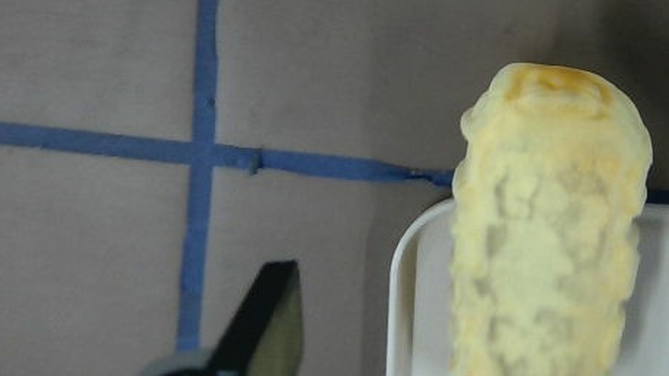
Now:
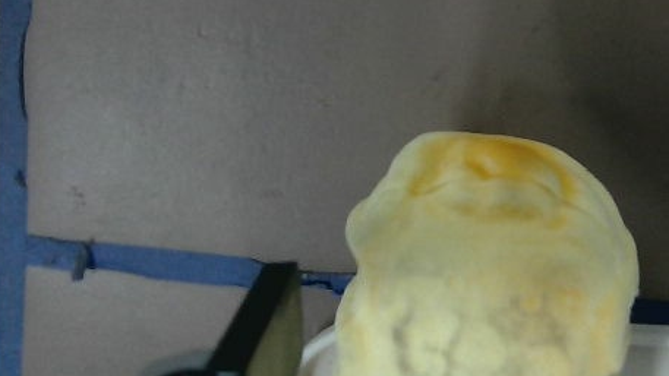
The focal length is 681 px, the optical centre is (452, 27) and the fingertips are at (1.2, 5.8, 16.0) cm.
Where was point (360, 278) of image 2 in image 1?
[471, 156]
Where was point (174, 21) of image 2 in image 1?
out of view
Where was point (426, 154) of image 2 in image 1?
[514, 75]
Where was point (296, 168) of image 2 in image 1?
[408, 96]
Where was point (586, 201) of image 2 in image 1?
[619, 104]
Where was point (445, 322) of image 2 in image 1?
[529, 181]
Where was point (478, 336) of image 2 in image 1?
[550, 189]
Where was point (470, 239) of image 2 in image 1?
[545, 127]
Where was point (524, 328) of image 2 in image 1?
[580, 183]
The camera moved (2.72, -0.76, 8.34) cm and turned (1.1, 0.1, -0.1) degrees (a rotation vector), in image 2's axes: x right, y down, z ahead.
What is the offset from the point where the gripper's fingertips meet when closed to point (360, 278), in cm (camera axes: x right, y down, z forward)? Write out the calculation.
Match in image 1: (471, 156)
Lens distortion: small
Without the rotation = (471, 156) rotated by (-1.1, -0.1, 0.1) degrees = (470, 170)
Parallax in x = 470 - 360 = 110 px
Pixels from centre = 470 - 452 = 18 px
Depth = (focal length · move right - pixels from centre · move ahead) / parallax = (681 · 2.72 - 18 · 8.34) / 110 = (1852.32 - 150.12) / 110 = 1702.2 / 110 = 15.5 cm
Right of the camera = (x - centre x) · depth / focal length = (360 - 452) · 15.5 / 681 = -2.1 cm
Down from the camera = (y - centre y) · depth / focal length = (278 - 27) · 15.5 / 681 = 5.7 cm
From the fingertips = (right, down, depth) - fingertips = (-2.1, 5.7, 15.5) - (1.2, 5.8, 16.0) = (-3.3, -0.1, -0.5) cm
Between the fingers? maybe
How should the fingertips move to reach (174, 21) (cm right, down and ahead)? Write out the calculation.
Match in image 1: out of view, so can't triangulate
Depth by eye ≈ 19.8 cm
Right of the camera = (x - centre x) · depth / focal length = (174 - 452) · 19.8 / 681 = -8.1 cm
Down from the camera = (y - centre y) · depth / focal length = (21 - 27) · 19.8 / 681 = -0.2 cm
From the fingertips = (right, down, depth) - fingertips = (-8.1, -0.2, 19.8) - (1.2, 5.8, 16.0) = (-9.3, -6.0, 3.8) cm
Between the fingers? no
